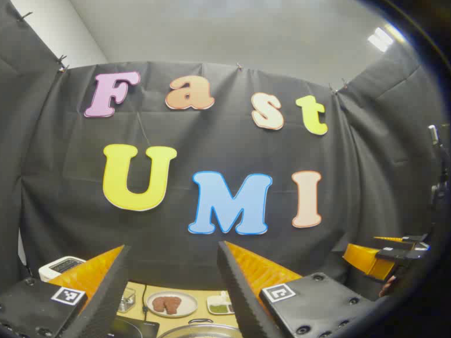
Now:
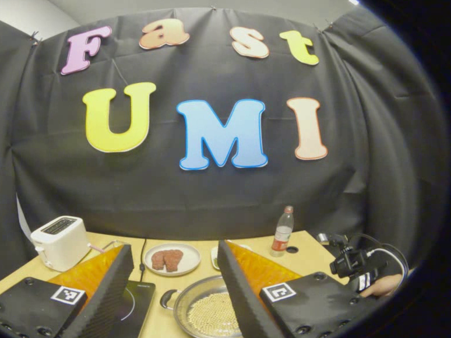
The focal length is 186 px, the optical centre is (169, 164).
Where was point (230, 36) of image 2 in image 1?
[251, 104]
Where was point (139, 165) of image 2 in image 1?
[151, 224]
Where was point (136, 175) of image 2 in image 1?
[146, 231]
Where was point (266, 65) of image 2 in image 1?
[279, 136]
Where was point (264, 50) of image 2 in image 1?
[279, 120]
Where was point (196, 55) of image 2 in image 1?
[218, 123]
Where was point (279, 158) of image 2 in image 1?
[277, 226]
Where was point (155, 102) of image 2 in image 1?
[174, 166]
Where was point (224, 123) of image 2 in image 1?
[233, 195]
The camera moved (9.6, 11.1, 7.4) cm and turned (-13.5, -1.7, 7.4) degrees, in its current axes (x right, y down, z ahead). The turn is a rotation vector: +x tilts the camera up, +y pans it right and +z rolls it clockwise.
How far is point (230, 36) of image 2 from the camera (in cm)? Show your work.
Same point in image 1: (251, 104)
Lens distortion: too large to triangulate
Estimated depth ~ 66.5 cm
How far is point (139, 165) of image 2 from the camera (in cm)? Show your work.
Same point in image 1: (151, 224)
Lens distortion: too large to triangulate
Estimated depth ~ 77.3 cm
